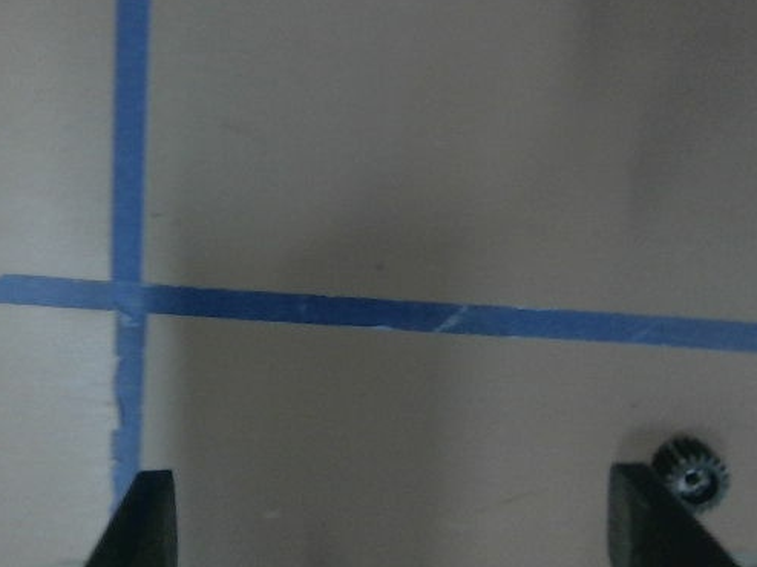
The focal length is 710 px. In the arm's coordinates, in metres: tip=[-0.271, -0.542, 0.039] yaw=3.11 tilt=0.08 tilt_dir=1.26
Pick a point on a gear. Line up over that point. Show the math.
Gear: at (687, 466)
Spot straight below the gripper: (376, 379)
Offset right in the picture ≈ 0.095 m
Offset up in the picture ≈ -0.027 m
Picture right, in the arm's axes = (cos(yaw), sin(yaw)) = (cos(3.11), sin(3.11)) = (-1.000, 0.032)
Picture up, in the arm's axes = (-sin(yaw), cos(yaw)) = (-0.032, -1.000)
Move = offset right × picture right + offset up × picture up = 0.095 × (-1.000, 0.032) + (-0.027) × (-0.032, -1.000) = (-0.094, 0.030) m
Target = tip + move = (-0.271, -0.542) + (-0.094, 0.030) = (-0.365, -0.512) m
Length of the move = √((-0.094)² + 0.030²) = 0.099 m
Lined up before the move (within 0.02 m)? 0.099 ≥ 0.02, so no
